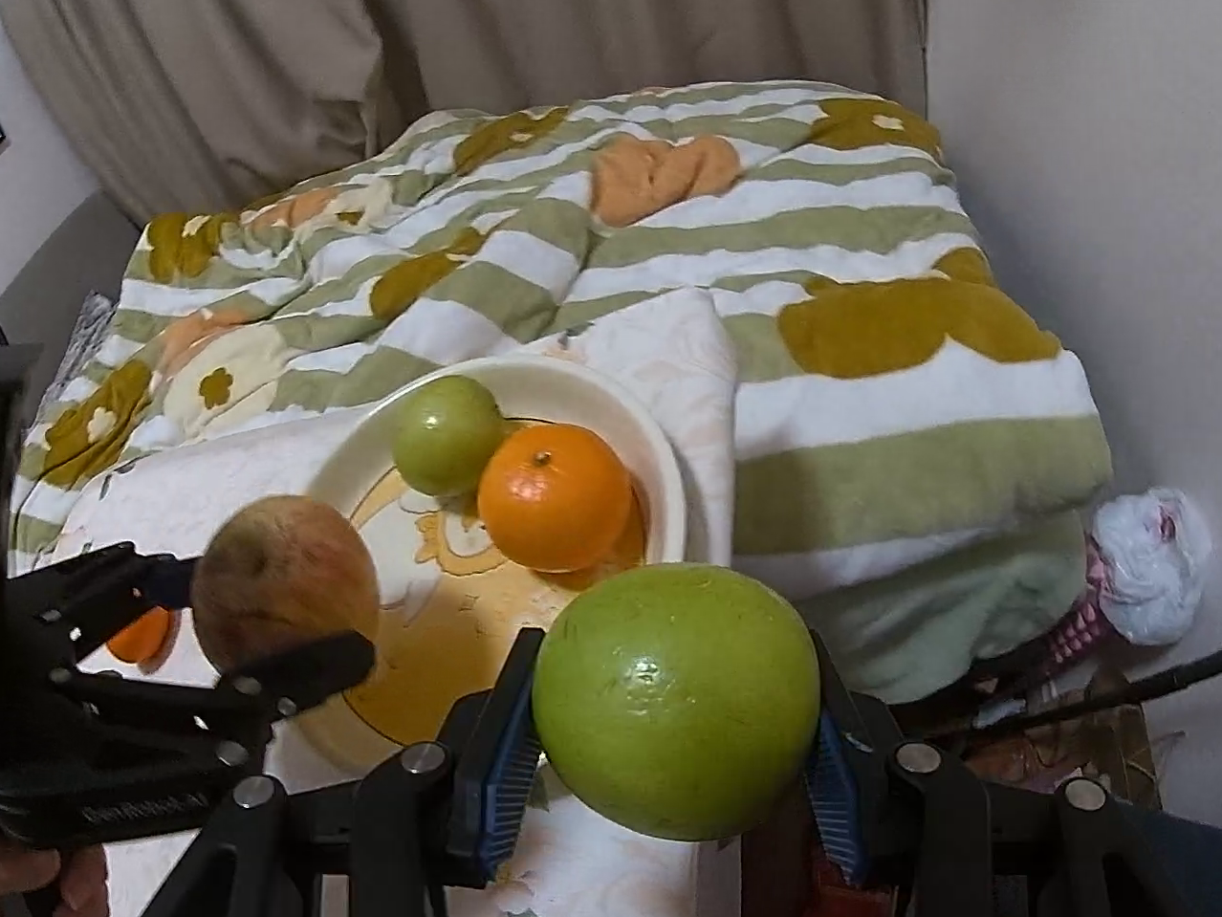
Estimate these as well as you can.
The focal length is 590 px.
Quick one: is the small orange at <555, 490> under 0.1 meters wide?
Yep
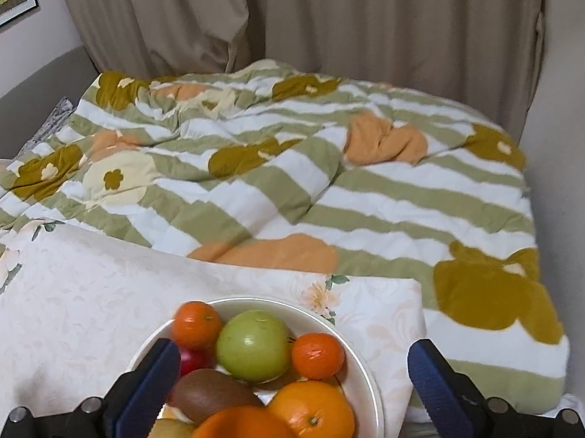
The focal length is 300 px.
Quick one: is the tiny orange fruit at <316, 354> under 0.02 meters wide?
Nope
